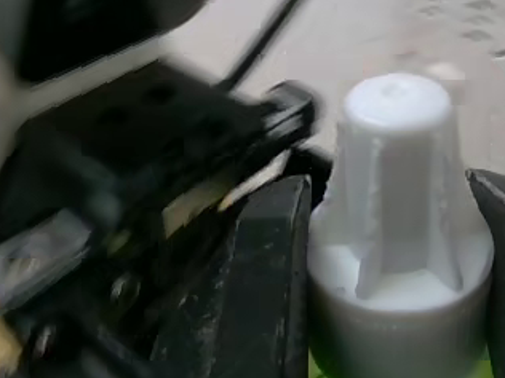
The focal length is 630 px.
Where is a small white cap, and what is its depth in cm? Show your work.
Pixel: (398, 241)
Edge pixels: (310, 240), (491, 240)
Apparent size = 491 - 310 = 181 px
Physical size ≈ 2.3 cm
Depth = focal length · physical size / apparent size = 630 · 2.3 / 181 = 8.0 cm
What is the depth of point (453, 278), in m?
0.076
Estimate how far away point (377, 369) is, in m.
0.079
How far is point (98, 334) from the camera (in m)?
0.112
